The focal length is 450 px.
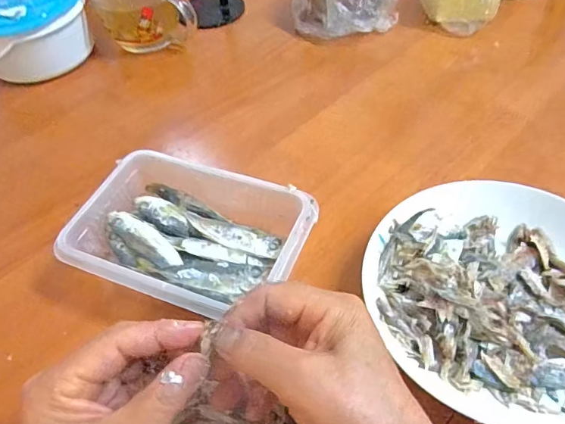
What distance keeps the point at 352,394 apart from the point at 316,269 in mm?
185

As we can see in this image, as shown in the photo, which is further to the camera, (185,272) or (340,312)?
(185,272)

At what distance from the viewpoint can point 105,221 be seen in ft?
1.266

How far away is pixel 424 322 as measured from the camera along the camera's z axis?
0.316 meters

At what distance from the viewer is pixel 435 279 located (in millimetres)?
320

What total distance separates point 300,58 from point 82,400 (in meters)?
0.484

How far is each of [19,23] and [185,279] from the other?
415mm

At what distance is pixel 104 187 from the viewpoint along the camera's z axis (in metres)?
0.385

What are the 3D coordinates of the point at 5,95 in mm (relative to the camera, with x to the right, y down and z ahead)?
(-357, -148, 593)

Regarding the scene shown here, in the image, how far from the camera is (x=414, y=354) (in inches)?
11.98

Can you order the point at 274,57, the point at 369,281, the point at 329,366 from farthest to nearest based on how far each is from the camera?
the point at 274,57, the point at 369,281, the point at 329,366

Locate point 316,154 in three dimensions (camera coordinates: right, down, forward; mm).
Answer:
(35, -58, 472)

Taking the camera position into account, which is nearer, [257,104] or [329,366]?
[329,366]

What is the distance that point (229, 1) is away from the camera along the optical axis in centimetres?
66.2

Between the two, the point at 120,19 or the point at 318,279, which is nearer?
the point at 318,279

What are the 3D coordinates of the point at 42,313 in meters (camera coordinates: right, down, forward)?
(-0.200, 0.085, 0.370)

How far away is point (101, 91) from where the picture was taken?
0.583 metres

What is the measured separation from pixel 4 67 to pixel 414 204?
0.506 meters

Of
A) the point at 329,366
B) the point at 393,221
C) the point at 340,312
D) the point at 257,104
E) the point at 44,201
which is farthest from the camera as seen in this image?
the point at 257,104

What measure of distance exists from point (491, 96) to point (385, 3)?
0.649 ft

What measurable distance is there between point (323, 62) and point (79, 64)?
318 mm

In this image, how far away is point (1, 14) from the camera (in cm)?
55.6

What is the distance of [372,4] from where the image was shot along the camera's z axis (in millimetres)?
576
